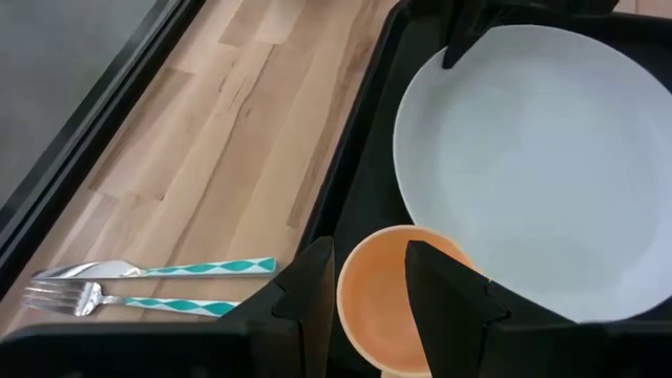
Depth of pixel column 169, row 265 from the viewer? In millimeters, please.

310 millimetres

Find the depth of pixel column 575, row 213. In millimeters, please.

295 millimetres

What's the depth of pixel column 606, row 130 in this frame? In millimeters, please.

321 millimetres

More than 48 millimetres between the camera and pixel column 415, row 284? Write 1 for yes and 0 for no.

1

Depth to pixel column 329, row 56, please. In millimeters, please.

406 millimetres

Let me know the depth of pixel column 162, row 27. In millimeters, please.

430 millimetres

